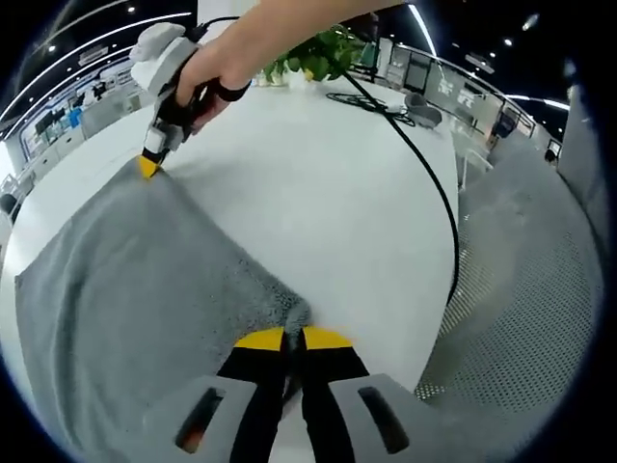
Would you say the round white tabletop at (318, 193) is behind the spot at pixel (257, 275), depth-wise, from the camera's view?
Yes.
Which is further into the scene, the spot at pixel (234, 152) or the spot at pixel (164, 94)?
spot at pixel (234, 152)
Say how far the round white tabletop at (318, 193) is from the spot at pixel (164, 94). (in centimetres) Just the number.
20
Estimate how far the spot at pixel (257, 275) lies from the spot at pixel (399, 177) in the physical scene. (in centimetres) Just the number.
24
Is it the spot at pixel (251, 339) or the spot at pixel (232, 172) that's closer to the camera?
spot at pixel (251, 339)
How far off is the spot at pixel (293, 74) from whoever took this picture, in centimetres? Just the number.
60
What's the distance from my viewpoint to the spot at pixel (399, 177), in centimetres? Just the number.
26
